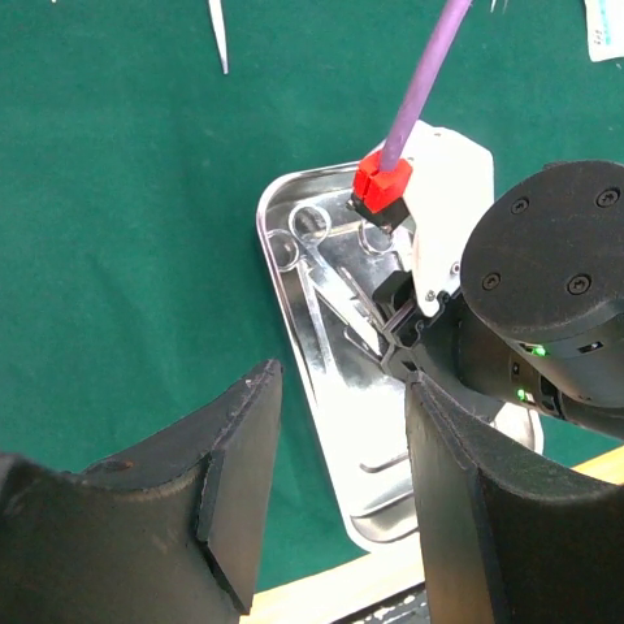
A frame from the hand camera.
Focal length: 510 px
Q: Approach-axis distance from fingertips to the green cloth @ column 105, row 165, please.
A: around 176mm
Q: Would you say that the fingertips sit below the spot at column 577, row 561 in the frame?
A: no
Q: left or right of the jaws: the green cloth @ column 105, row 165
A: left
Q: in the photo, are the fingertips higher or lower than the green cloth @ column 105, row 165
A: lower
